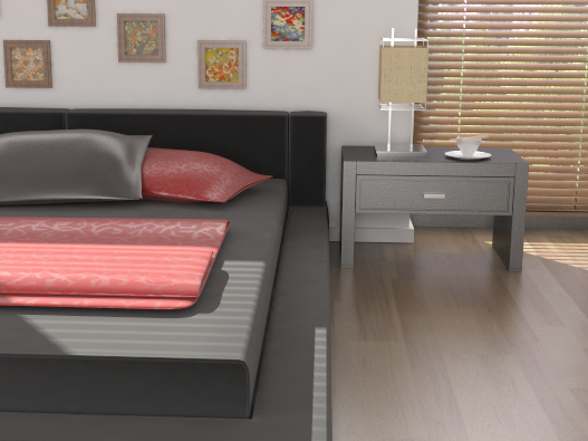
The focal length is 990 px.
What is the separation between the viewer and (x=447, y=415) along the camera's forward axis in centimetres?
252

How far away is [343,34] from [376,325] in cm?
144

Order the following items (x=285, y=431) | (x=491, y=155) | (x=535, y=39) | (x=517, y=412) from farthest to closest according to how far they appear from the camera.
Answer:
(x=535, y=39) > (x=491, y=155) > (x=517, y=412) > (x=285, y=431)

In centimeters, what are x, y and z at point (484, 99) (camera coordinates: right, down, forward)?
(85, -53, 443)

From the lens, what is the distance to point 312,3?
4.10 metres

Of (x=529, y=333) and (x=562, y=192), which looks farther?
(x=562, y=192)

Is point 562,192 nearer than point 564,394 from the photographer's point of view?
No

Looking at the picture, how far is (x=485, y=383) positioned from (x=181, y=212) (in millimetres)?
1221

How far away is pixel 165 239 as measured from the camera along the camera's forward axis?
2.90 metres

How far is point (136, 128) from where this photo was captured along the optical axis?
4.04 m

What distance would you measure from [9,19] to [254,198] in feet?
4.58

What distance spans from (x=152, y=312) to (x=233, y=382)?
38cm

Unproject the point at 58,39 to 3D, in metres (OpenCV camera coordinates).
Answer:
(-1.00, -0.76, 4.16)

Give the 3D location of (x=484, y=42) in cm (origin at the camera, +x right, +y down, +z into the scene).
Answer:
(84, -78, 438)

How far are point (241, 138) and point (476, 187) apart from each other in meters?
0.96

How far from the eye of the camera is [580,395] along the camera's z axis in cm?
266

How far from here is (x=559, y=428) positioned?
2461mm

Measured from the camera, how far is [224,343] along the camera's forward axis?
2.12 m

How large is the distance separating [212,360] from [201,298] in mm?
422

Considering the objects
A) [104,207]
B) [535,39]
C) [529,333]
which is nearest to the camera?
[529,333]

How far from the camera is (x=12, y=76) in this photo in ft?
13.8

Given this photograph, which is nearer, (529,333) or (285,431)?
(285,431)

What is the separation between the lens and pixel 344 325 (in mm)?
3203
